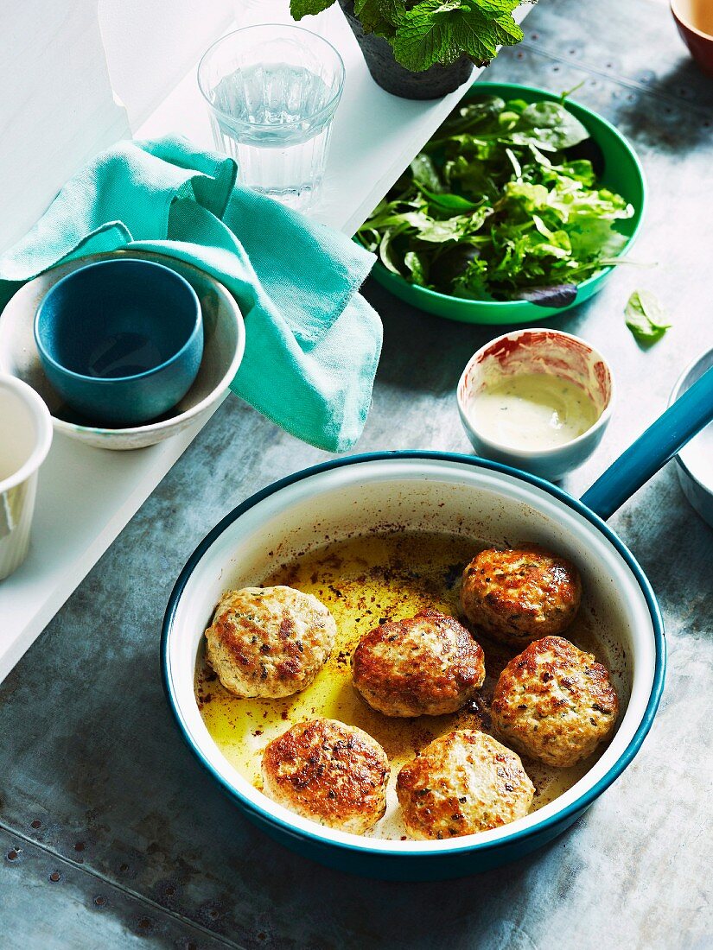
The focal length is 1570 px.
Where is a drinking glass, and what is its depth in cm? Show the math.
Position in the image: (274, 107)
Edge pixels: (258, 26), (293, 206)
Apparent size = √((293 - 258)² + (206 - 26)²) = 183 px
Actual size ≈ 10.3 cm
Depth = focal length × actual size / apparent size = 1570 × 10.3 / 183 = 88.4 cm
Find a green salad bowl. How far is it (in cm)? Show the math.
Position in the image: (609, 178)
Edge pixels: (449, 319), (619, 132)
Apparent size = √((619 - 449)² + (319 - 132)²) = 253 px
Actual size ≈ 16.8 cm
Depth = focal length × actual size / apparent size = 1570 × 16.8 / 253 = 104.3 cm
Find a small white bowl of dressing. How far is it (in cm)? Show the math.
Position in the image: (537, 400)
Edge pixels: (459, 400), (611, 402)
Apparent size = √((611 - 459)² + (402 - 400)²) = 152 px
Actual size ≈ 9.0 cm
Depth = focal length × actual size / apparent size = 1570 × 9.0 / 152 = 93.0 cm
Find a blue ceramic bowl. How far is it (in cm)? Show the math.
Position in the image: (120, 341)
Edge pixels: (40, 358), (201, 322)
Apparent size = √((201 - 40)² + (358 - 322)²) = 165 px
Actual size ≈ 8.1 cm
Depth = focal length × actual size / apparent size = 1570 × 8.1 / 165 = 77.1 cm
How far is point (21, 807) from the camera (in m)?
0.826
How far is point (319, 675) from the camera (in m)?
0.848
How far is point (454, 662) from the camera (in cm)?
81.5
